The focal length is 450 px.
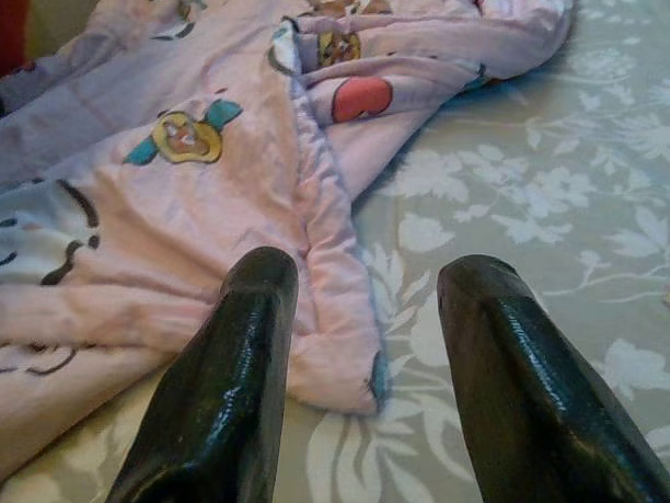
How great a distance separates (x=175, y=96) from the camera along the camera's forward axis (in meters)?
0.540

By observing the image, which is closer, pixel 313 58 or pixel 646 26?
pixel 313 58

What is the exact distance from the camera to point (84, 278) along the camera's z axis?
1.112 ft

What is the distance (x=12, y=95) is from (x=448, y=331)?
0.680 meters

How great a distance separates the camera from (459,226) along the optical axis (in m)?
0.412

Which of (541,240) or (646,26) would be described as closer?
(541,240)

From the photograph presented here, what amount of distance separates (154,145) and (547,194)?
386 millimetres

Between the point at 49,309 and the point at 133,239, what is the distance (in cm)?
8.0

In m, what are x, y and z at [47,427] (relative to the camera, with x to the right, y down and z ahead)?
(-0.187, 0.115, 0.284)

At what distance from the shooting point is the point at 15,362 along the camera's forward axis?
299mm

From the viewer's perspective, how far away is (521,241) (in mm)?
395

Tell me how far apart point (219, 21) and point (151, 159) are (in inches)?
14.88

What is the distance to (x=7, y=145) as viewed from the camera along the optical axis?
44.0 cm

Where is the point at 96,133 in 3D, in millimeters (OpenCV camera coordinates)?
(-260, -129, 474)

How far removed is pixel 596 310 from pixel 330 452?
0.761 ft

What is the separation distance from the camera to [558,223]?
1.338ft

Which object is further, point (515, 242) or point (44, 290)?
point (515, 242)

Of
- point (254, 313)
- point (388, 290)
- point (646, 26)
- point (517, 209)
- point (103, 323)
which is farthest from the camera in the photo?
point (646, 26)

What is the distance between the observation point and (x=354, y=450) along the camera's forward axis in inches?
11.19

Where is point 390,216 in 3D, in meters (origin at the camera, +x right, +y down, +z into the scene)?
(0.052, -0.034, 0.423)

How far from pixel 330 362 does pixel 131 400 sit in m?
0.143

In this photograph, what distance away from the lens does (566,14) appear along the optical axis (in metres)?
0.606

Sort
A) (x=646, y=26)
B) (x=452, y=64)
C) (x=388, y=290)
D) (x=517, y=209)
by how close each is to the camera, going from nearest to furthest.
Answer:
(x=388, y=290)
(x=517, y=209)
(x=452, y=64)
(x=646, y=26)
